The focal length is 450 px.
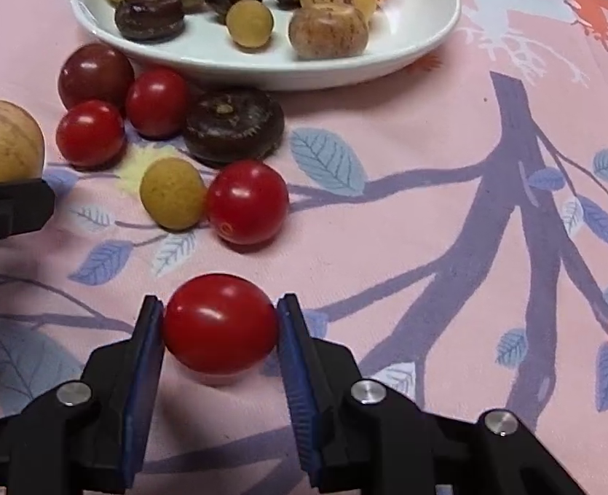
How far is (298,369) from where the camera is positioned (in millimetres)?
97

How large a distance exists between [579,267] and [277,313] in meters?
0.143

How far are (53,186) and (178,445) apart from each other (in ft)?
0.415

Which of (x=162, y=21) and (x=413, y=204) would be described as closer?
(x=413, y=204)

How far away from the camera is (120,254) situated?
0.527 ft

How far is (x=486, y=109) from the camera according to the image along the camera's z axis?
230mm

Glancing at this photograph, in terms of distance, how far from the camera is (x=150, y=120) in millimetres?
184

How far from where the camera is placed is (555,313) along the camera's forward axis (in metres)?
0.162

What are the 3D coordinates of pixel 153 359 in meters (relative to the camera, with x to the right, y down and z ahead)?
(-0.035, 0.027, 0.101)

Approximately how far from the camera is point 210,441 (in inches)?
4.99

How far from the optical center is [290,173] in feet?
0.629

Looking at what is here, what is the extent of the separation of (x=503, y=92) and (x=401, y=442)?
0.769 ft

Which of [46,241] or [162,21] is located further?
[162,21]

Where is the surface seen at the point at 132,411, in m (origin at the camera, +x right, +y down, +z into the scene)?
(-0.032, 0.033, 0.078)

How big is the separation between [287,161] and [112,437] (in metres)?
0.147

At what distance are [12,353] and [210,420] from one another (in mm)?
74

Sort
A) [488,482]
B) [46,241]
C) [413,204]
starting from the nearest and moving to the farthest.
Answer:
[488,482] → [46,241] → [413,204]

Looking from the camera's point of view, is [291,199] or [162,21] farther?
[162,21]

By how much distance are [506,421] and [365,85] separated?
0.643 ft

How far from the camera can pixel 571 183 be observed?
204 millimetres

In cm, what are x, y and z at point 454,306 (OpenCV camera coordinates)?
(5.7, 2.3, 16.2)

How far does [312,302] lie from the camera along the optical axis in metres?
0.159

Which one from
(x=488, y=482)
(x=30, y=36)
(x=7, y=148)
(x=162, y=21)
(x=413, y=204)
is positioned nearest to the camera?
(x=488, y=482)
